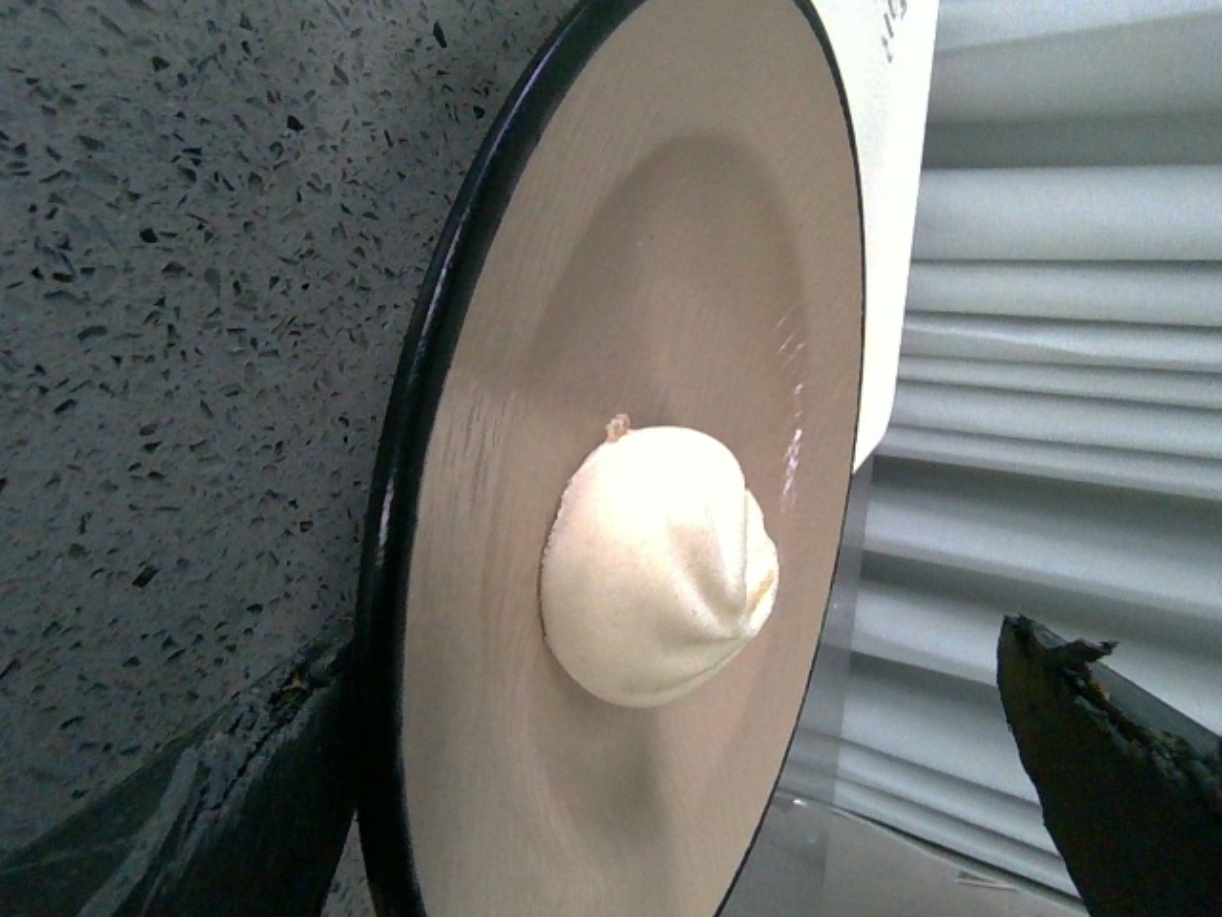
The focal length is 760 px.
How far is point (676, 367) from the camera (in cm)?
19.4
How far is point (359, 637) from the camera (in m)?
0.08
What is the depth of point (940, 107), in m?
0.53
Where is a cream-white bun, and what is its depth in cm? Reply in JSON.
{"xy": [659, 577], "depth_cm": 13.5}
